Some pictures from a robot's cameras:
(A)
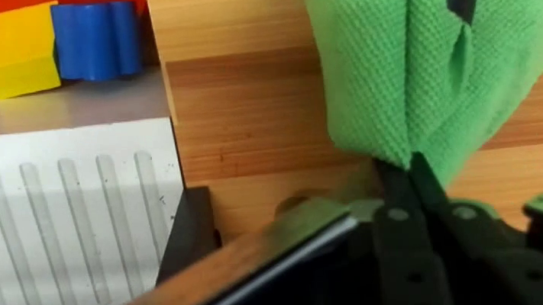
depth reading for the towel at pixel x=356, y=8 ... 15.0 cm.
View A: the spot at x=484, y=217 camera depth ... 12.7 cm.
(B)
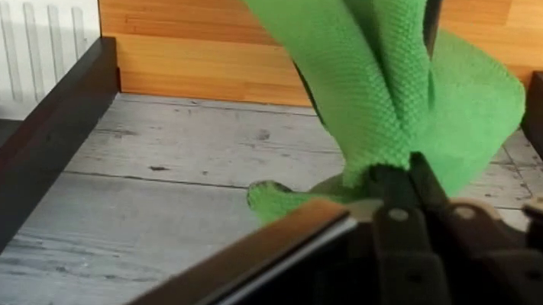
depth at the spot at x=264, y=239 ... 11.3 cm.
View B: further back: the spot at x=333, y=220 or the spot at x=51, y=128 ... The spot at x=51, y=128.
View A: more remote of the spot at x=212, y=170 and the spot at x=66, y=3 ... The spot at x=66, y=3.
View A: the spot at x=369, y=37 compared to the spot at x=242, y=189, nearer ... The spot at x=369, y=37.
